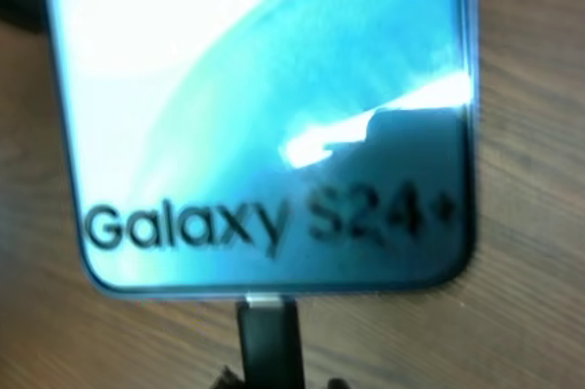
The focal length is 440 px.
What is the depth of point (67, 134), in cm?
8.1
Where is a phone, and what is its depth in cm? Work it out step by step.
Location: (270, 121)
Edges: (67, 148), (474, 148)
Apparent size = 474 - 67 = 407 px
Physical size: about 7.2 cm
Depth = focal length * physical size / apparent size = 440 * 7.2 / 407 = 7.8 cm
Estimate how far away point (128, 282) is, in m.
0.084
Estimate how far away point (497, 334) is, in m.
0.214
